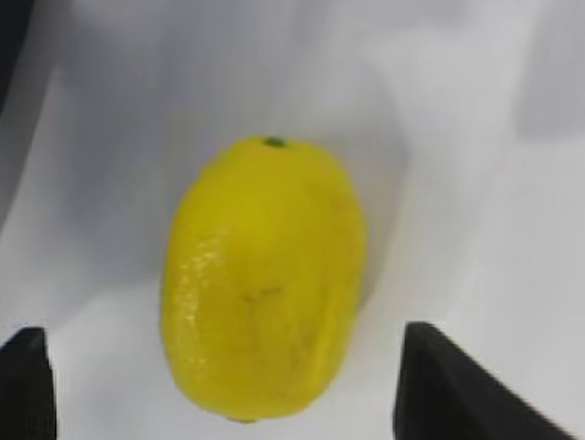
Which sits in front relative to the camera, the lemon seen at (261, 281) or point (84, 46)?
The lemon seen at (261, 281), by the look of it.
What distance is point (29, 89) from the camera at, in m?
It's about 0.240 meters away.
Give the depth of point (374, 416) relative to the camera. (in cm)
About 20.8 centimeters.
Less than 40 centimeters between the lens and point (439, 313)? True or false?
true
